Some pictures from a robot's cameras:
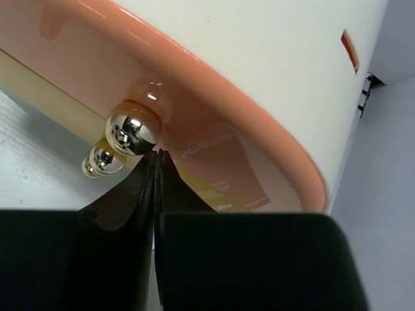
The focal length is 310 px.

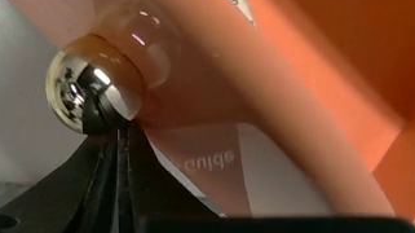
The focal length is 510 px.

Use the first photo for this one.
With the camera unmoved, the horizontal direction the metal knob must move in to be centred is right.
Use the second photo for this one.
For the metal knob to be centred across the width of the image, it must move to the right.
